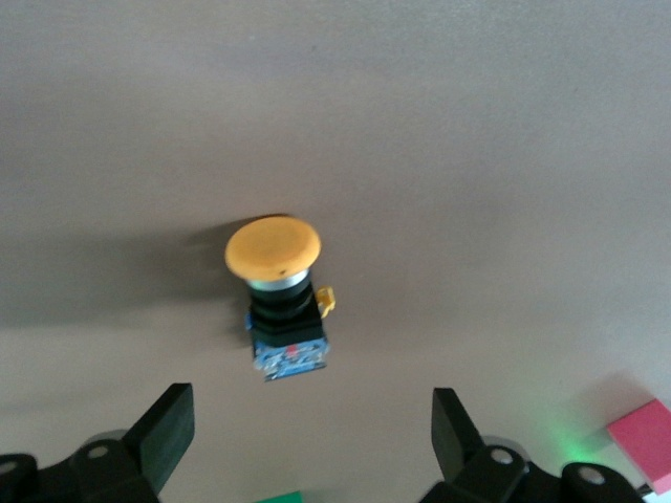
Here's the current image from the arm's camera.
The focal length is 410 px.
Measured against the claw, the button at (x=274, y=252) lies left.
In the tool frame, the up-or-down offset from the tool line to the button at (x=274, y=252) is 6 cm up.
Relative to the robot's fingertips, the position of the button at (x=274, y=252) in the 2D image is higher.
